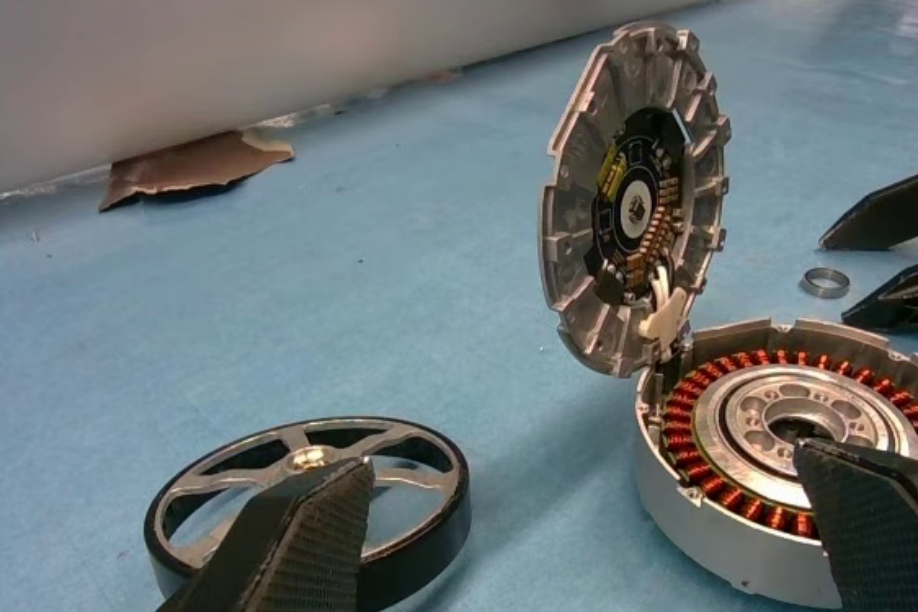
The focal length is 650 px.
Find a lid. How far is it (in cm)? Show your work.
Pixel: (632, 232)
Opposite edges: (624, 374), (642, 24)
Size in pixels = sqrt((642 - 624)**2 + (374 - 24)**2) = 350 px
Actual size ~ 8.5 cm
Depth = focal length * actual size / size in pixels = 650 * 8.5 / 350 = 15.8 cm
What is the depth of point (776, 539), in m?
0.14
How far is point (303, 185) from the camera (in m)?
0.41
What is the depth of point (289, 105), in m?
0.53
